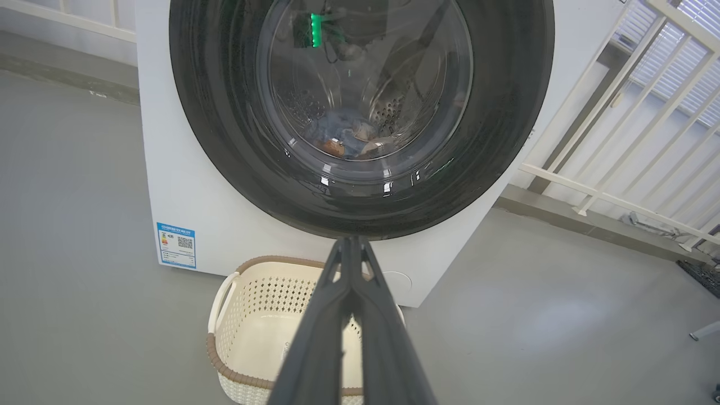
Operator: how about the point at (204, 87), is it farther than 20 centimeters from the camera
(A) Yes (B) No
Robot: A
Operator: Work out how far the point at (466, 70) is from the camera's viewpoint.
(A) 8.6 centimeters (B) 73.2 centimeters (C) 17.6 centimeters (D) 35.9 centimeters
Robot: D
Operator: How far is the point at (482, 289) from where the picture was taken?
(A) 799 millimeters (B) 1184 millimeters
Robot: A
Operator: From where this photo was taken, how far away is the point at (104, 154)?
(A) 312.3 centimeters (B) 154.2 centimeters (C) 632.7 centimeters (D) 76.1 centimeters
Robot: D
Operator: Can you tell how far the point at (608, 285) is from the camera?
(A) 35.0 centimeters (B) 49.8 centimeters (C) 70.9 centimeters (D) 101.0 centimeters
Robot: D
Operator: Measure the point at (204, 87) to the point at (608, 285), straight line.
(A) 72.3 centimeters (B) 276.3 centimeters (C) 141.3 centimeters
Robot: C
